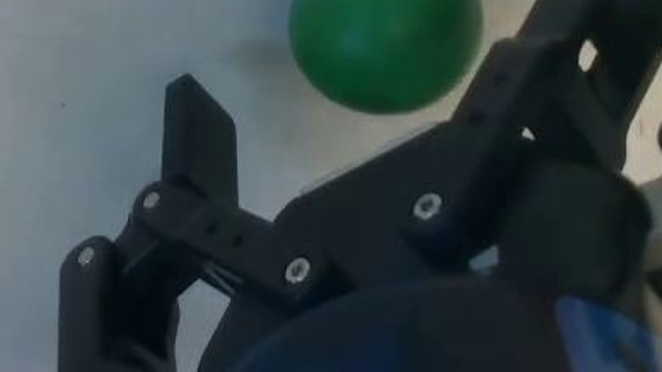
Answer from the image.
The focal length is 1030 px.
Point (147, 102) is 0 cm above the work surface.
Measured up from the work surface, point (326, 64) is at 4 cm.
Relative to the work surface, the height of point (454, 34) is 4 cm.
